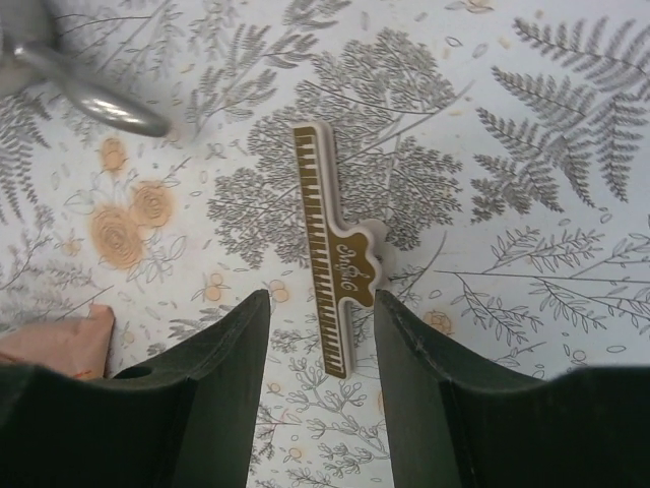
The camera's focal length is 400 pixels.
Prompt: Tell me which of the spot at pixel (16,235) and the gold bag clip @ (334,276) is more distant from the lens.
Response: Probably the spot at pixel (16,235).

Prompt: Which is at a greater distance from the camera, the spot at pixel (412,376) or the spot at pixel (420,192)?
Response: That would be the spot at pixel (420,192).

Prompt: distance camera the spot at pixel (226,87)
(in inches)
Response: Approximately 8.4 inches.

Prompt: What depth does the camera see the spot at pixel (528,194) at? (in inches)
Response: Depth: 7.4 inches.

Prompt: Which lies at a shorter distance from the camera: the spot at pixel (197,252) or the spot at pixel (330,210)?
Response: The spot at pixel (330,210).

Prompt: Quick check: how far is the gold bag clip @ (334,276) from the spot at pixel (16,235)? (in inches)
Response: ~9.9 inches

